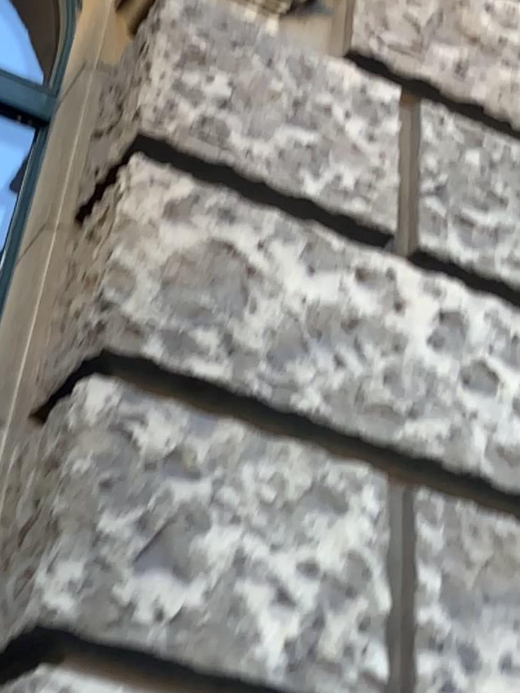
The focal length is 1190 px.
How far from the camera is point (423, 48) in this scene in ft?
9.75

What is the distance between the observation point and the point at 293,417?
2.29 metres

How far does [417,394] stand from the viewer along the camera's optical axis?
2.46m

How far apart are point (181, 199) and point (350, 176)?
444mm

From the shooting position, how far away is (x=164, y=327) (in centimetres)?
223

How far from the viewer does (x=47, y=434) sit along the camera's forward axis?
2139 mm

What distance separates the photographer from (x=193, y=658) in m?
1.99

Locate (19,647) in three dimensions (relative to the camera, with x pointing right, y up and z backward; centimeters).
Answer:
(-39, -49, -199)

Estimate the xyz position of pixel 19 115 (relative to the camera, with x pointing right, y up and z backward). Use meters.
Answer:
(-0.65, 0.62, -3.14)

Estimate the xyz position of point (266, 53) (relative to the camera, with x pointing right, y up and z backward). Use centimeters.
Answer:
(2, 67, -267)

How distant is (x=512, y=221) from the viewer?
9.32 feet

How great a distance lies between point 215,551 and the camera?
2080 millimetres

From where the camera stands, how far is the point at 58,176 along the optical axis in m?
2.76
